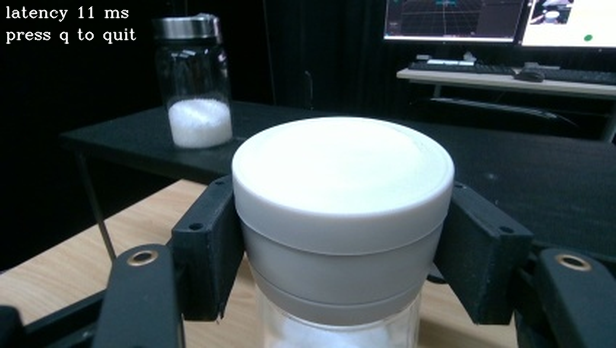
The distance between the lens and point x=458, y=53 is 182.6 centimeters.
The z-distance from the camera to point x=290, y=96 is 184.4 centimeters.
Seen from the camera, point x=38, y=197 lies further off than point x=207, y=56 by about 79.5 centimeters.
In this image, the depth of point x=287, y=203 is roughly 6.6 centimeters.
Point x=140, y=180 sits 124.4 centimeters from the camera.
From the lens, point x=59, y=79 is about 104.8 centimeters away.
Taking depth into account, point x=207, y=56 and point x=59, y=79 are 112.5 centimeters apart.
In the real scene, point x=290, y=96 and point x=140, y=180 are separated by 94.9 centimeters, point to point.
